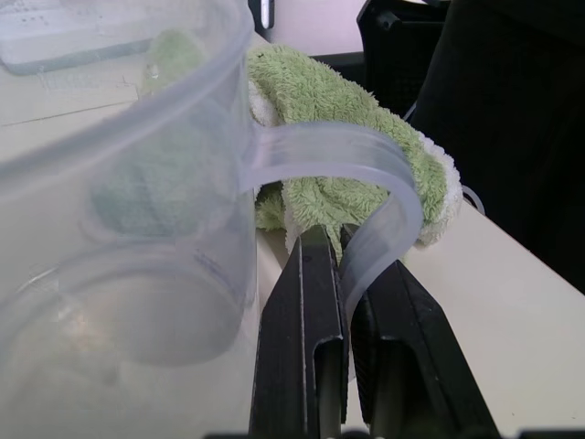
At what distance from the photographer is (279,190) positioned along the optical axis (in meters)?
0.16

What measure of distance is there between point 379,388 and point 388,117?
0.415 ft

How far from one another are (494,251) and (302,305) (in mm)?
155

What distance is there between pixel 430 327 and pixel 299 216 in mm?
82

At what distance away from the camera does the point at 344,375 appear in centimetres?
6.1

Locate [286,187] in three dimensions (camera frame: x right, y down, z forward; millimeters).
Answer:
(-1, -13, 144)

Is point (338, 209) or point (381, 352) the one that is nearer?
point (381, 352)

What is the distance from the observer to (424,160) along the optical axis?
0.534 feet

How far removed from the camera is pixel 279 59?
14.9 centimetres

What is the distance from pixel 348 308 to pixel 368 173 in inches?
1.01

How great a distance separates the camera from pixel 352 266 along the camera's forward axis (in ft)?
0.23

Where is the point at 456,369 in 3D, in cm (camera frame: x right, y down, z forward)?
(2.6, 2.4, 5.7)

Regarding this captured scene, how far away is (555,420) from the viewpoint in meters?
0.13

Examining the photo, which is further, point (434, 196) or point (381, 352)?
point (434, 196)

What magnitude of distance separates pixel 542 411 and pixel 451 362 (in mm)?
105

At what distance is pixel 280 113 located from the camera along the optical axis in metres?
0.14

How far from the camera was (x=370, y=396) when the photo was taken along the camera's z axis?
0.212 feet

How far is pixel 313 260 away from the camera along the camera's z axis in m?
0.07

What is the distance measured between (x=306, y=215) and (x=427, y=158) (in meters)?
0.07

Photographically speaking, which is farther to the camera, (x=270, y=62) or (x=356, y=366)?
(x=270, y=62)

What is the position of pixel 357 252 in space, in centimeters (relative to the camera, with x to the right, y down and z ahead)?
(1.4, 0.7, 7.3)
